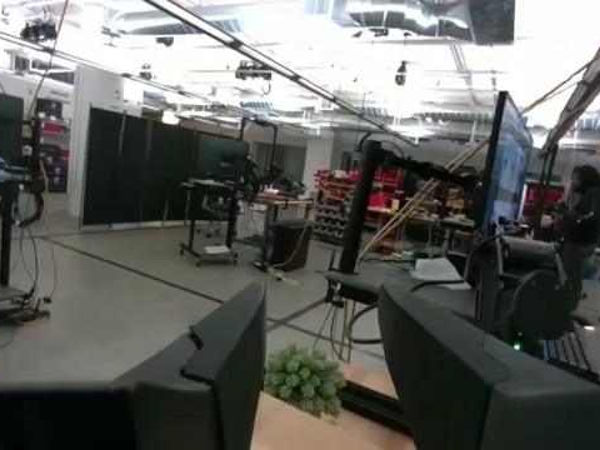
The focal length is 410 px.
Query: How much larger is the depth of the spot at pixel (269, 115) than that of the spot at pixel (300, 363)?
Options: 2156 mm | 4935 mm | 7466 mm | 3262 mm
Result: 4935 mm
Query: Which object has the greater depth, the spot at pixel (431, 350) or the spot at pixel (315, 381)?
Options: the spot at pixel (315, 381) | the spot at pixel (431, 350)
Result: the spot at pixel (315, 381)
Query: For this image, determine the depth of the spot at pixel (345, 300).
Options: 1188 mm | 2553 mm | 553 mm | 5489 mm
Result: 1188 mm
